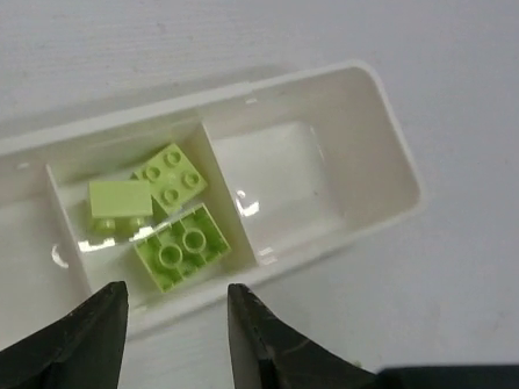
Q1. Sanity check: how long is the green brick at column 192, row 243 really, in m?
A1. approx. 0.045 metres

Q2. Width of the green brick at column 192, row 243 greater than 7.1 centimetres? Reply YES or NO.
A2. NO

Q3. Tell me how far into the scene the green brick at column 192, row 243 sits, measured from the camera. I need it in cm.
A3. approx. 25.2 centimetres

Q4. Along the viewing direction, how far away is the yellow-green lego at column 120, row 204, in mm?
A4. approx. 230 millimetres

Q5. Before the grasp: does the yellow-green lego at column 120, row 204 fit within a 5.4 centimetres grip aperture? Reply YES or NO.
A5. YES

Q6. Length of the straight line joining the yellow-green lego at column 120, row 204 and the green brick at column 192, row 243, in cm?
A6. approx. 4.6 centimetres

